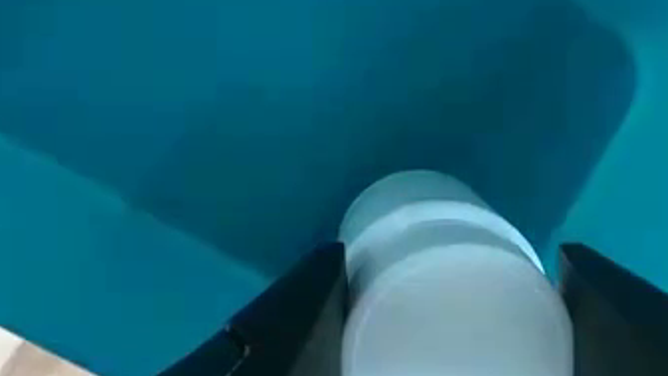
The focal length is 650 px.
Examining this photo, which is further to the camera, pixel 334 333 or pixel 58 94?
pixel 58 94

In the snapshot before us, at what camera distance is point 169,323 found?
14.4 cm

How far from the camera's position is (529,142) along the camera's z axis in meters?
0.174

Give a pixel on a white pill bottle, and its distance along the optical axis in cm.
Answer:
(456, 327), 9.4 cm

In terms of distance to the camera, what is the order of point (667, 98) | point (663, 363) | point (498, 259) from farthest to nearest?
point (667, 98), point (498, 259), point (663, 363)

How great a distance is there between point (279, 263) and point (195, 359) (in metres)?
0.109

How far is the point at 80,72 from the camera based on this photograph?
17.1 cm

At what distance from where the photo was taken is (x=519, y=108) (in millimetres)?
173

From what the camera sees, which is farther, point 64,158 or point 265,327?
point 64,158

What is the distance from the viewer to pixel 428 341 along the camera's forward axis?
9.4 cm

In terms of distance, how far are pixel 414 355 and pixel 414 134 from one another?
89 millimetres

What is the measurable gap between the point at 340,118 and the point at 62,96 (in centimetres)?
7.1

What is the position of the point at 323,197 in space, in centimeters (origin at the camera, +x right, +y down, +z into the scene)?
(-0.2, 0.3, 17.6)

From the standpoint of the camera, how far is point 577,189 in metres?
0.175

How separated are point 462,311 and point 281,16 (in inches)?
4.08

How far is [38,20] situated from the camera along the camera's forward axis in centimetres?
17.0

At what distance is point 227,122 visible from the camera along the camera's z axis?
17.3 cm

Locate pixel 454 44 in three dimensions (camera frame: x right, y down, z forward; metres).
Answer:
(0.032, -0.038, 0.171)
